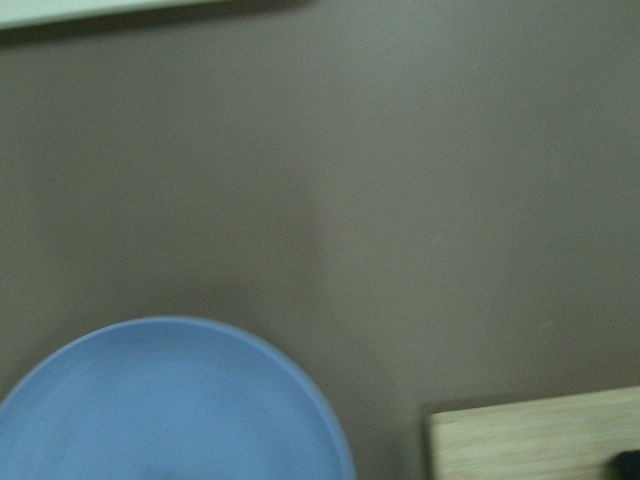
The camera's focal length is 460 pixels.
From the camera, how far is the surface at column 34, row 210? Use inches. Approximately 11 in.
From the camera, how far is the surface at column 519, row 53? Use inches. Approximately 10 in.
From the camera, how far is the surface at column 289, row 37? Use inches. Approximately 11 in.
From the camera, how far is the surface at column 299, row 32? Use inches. Approximately 11 in.
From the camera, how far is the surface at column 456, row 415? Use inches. Approximately 10 in.
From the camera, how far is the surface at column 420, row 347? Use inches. Approximately 10 in.
